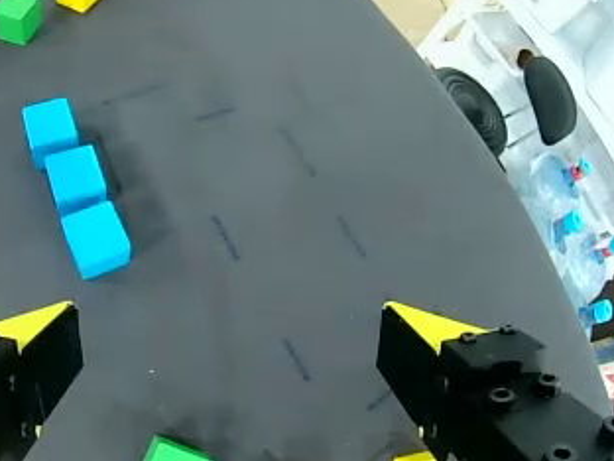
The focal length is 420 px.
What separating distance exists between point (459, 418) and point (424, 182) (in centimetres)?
30.1

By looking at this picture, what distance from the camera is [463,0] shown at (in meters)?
1.29

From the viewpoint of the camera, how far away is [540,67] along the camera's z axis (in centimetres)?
97.5

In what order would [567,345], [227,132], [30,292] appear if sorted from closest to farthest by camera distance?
1. [30,292]
2. [227,132]
3. [567,345]

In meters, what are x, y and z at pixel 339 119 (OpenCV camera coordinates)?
(0.028, -0.091, 0.336)

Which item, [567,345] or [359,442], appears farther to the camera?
[567,345]

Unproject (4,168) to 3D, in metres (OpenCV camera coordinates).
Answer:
(-0.189, -0.033, 0.210)

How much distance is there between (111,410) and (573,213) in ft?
3.67

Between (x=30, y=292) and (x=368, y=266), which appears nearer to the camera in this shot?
(x=30, y=292)

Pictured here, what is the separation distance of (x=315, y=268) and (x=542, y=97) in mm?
1000

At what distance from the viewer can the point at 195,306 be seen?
0.24m

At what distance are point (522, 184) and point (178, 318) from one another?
115.4 centimetres

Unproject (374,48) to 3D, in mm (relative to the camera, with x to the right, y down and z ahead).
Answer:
(74, -183, 394)

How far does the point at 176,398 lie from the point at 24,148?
183 mm

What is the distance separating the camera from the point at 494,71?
4.427 ft

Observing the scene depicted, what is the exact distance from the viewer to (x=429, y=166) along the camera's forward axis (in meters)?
0.36

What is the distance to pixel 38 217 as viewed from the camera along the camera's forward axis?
0.21 meters

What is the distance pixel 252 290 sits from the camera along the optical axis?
0.840 feet

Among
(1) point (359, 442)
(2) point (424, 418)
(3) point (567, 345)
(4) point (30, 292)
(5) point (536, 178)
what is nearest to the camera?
(2) point (424, 418)

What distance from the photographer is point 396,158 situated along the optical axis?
13.67 inches

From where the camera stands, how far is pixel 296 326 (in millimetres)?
260

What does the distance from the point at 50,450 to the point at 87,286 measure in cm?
10.1

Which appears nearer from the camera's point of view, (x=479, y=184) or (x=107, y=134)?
(x=107, y=134)
